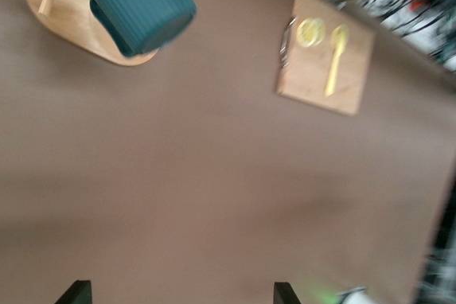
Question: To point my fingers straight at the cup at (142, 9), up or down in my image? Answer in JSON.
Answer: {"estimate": "up"}

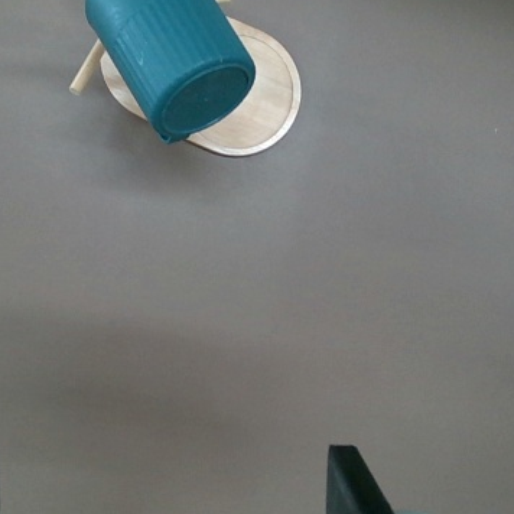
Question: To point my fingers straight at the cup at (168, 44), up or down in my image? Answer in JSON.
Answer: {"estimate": "up"}

